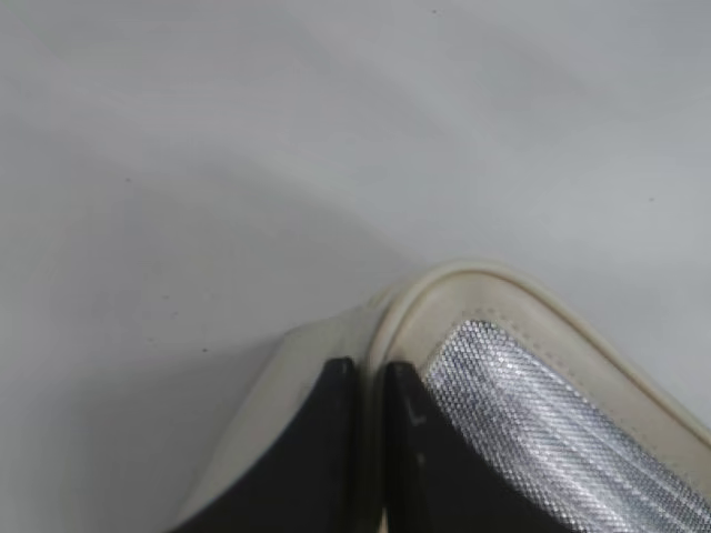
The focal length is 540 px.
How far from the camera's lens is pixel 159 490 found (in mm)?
235

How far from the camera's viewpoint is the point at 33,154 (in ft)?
0.817

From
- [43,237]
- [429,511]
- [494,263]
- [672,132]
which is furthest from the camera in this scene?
[672,132]

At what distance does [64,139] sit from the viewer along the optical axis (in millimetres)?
253

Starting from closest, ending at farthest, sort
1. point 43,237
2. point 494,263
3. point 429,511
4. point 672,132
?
point 429,511 < point 43,237 < point 494,263 < point 672,132

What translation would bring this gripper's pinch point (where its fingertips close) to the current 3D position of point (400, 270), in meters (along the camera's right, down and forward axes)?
(0.020, -0.024, 0.157)

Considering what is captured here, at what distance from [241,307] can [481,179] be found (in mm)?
144

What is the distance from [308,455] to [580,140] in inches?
11.38

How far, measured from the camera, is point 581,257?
0.303 metres

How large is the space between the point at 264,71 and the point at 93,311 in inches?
5.61

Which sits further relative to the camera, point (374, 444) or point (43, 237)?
point (43, 237)

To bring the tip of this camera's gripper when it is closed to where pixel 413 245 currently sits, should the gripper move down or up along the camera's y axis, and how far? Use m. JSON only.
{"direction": "up", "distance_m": 0.037}

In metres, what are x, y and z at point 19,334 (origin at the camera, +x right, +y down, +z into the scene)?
(-0.143, 0.037, 0.234)

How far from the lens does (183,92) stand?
27.0 cm

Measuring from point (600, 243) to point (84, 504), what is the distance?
282mm

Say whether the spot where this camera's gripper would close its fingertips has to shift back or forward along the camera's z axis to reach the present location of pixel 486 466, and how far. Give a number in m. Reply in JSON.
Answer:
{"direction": "back", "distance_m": 0.042}

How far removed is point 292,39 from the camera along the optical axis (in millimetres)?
288

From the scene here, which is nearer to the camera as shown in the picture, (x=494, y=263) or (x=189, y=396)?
(x=189, y=396)

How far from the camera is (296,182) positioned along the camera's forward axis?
0.274 meters

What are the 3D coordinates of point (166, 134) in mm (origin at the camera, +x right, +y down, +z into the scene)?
(-91, -55, 264)

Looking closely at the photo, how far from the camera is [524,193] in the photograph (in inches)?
11.90

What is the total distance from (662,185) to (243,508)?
0.329m

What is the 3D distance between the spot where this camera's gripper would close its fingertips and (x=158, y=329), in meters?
0.156

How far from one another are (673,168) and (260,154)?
0.243 m

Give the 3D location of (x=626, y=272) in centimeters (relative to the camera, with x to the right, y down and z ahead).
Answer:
(15.1, 1.3, 30.7)

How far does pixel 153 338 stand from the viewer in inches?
9.67
